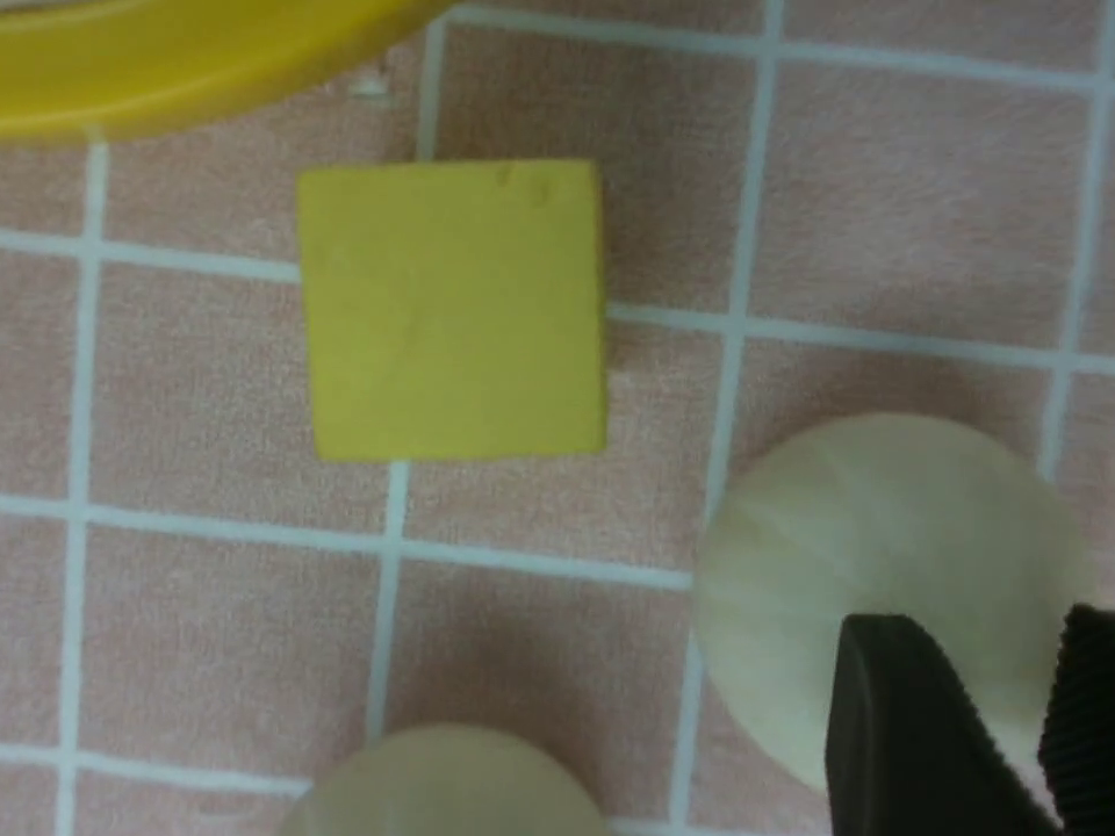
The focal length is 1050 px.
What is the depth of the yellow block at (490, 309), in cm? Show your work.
Actual span ≈ 3.1 cm
Opposite edges: (306, 315), (603, 306)
Span in the image = √((603 − 306)² + (315 − 306)²) = 297 px
Distance = focal length × actual span / span in the image = 1050 × 3.1 / 297 = 11.0 cm
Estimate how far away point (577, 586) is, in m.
0.144
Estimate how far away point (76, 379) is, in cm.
14.5
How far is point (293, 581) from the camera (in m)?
0.147
